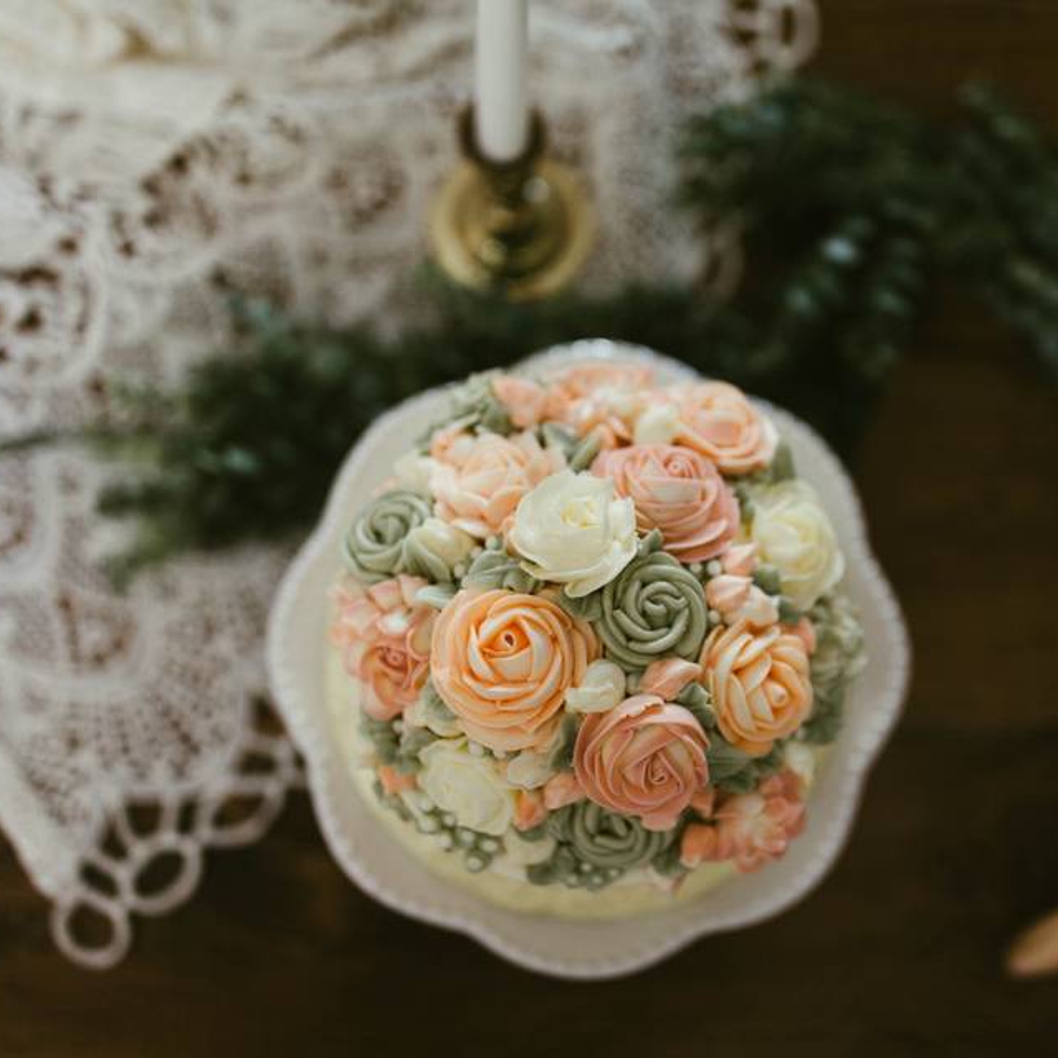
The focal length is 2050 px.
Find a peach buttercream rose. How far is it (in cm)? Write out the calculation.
Pixel: (508, 665)
Edge pixels: (470, 589), (544, 744)
Size in the image = sqrt((544 - 470)^2 + (744 - 589)^2) = 172 px
Physical size: about 5.8 cm
Depth = focal length * physical size / size in the image = 2050 * 5.8 / 172 = 69.1 cm
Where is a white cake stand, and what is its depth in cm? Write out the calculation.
Pixel: (541, 931)
Edge pixels: (273, 688), (873, 757)
Size in the image = sqrt((873 - 273)^2 + (757 - 688)^2) = 604 px
Physical size: about 24.3 cm
Depth = focal length * physical size / size in the image = 2050 * 24.3 / 604 = 82.5 cm
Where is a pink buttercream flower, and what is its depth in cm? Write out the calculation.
Pixel: (675, 496)
Edge pixels: (605, 452), (731, 539)
Size in the image = sqrt((731 - 605)^2 + (539 - 452)^2) = 153 px
Physical size: about 5.4 cm
Depth = focal length * physical size / size in the image = 2050 * 5.4 / 153 = 72.4 cm
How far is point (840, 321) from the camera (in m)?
0.980
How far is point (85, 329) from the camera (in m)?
0.929
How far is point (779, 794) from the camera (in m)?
0.742
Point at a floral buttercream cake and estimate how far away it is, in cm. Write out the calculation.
Pixel: (594, 638)
Edge pixels: (554, 911), (629, 366)
Size in the image = sqrt((629 - 554)^2 + (911 - 366)^2) = 550 px
Physical size: about 19.3 cm
Depth = focal length * physical size / size in the image = 2050 * 19.3 / 550 = 71.9 cm
